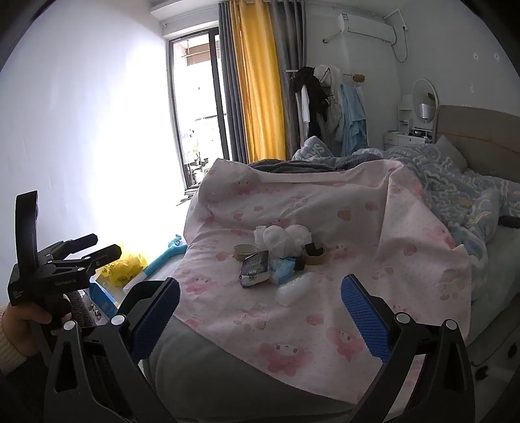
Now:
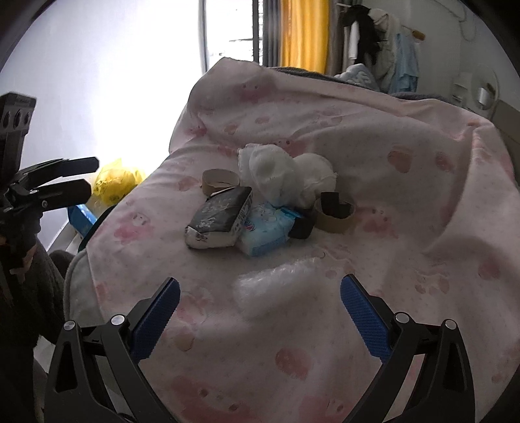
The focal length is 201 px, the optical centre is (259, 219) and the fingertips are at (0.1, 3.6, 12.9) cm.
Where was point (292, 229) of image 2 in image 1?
[294, 267]
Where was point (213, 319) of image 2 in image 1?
[270, 312]
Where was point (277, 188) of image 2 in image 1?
[282, 248]
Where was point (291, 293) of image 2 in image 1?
[303, 290]
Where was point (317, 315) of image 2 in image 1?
[318, 297]
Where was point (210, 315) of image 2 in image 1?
[268, 312]
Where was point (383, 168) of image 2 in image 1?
[336, 222]
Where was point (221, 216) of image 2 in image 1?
[260, 266]
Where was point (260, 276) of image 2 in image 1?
[288, 284]
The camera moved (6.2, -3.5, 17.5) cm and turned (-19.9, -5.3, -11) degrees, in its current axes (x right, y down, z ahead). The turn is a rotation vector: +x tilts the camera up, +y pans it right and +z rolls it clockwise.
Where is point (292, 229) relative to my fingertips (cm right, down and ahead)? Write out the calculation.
Match in image 1: (294, 267)
Lens distortion: too large to triangulate
Estimated depth ≈ 19.4 cm
Right of the camera = (x − centre x) × depth / focal length = (292 − 259) × 19.4 / 201 = 3.2 cm
Down from the camera = (y − centre y) × depth / focal length = (229 − 219) × 19.4 / 201 = 1.0 cm
From the fingertips = (right, down, depth) − fingertips = (3.2, 1.0, 19.4) − (0.1, 3.6, 12.9) = (3.1, -2.6, 6.5) cm
Between the fingers? no
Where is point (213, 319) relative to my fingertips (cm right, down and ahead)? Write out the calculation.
Match in image 1: (270, 312)
Lens distortion: large, but it mostly cancels out here
Corrected for the turn = (270, 312) rotated by (19.9, 5.3, 11) degrees = (277, 239)
Shift in y = 239 − 319 = -80 px
Pixels from centre = 239 − 219 = 20 px
Depth = (focal length × move down − pixels from centre × move ahead) / shift = (201 × (-3.5) − 20 × 17.5) / (-80) = (-703.5 − 350) / (-80) = -1053.5 / (-80) = 13.2 cm
Right of the camera ≈ -3.4 cm
Down from the camera ≈ 7.3 cm
From the fingertips = (right, down, depth) − fingertips = (-3.4, 7.3, 13.2) − (0.1, 3.6, 12.9) = (-3.5, 3.7, 0.3) cm
Between the fingers? no
